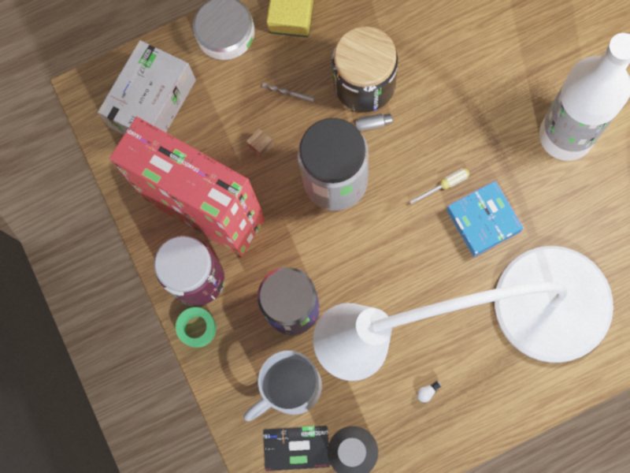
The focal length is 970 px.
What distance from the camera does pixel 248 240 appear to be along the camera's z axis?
4.305 feet

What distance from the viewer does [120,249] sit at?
1964mm

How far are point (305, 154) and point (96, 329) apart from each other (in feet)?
2.914

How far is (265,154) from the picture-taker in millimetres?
1360

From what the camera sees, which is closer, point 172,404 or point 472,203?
point 472,203

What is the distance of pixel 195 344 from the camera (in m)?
1.288

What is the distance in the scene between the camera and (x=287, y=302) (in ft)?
3.945

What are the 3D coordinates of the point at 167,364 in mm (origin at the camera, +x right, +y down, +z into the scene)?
(-292, 253, 1909)

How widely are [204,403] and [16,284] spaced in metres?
0.660

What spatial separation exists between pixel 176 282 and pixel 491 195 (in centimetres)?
43.7

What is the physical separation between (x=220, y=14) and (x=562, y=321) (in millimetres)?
635

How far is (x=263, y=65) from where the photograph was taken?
138.9cm

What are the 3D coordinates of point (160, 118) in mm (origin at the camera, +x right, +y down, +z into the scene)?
(-212, -161, 1326)

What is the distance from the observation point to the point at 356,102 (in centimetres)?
132.9

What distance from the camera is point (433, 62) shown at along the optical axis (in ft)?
4.519

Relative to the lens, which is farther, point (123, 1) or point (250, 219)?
point (123, 1)

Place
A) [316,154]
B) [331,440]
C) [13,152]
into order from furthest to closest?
[13,152] → [316,154] → [331,440]
